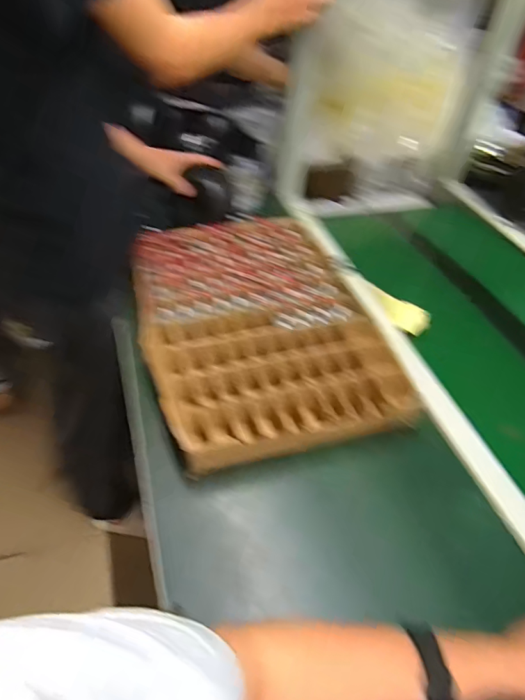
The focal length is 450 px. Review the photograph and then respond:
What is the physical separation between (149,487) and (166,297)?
0.294 meters

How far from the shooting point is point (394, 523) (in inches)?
19.79

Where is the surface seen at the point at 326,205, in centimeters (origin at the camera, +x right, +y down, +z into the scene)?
(15.7, -35.7, 110.2)

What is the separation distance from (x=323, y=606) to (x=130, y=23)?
69.1cm

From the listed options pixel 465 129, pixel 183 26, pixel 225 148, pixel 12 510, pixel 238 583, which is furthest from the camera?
pixel 12 510

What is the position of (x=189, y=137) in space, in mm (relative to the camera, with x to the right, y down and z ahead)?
(-164, -480, 1010)

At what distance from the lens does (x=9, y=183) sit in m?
0.644

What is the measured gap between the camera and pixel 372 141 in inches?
46.22

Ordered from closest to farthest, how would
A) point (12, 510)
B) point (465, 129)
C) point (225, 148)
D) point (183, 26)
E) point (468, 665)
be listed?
point (468, 665) < point (183, 26) < point (225, 148) < point (465, 129) < point (12, 510)

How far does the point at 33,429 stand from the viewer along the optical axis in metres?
1.592

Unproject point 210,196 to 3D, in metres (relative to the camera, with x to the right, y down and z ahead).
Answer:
(-0.094, -0.277, 0.807)

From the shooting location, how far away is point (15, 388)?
145.4cm

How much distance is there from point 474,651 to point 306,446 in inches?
10.02

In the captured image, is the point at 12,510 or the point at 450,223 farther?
the point at 12,510

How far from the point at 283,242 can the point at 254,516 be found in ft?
1.590

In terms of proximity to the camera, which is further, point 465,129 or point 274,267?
point 465,129

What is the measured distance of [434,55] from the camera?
1018 millimetres

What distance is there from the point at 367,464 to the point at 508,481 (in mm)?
171

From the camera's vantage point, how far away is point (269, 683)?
0.347 m

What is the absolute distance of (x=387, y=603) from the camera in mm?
471

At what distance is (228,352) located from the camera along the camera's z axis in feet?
2.007

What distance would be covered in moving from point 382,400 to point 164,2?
54.7 cm

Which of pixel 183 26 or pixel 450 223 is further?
pixel 450 223
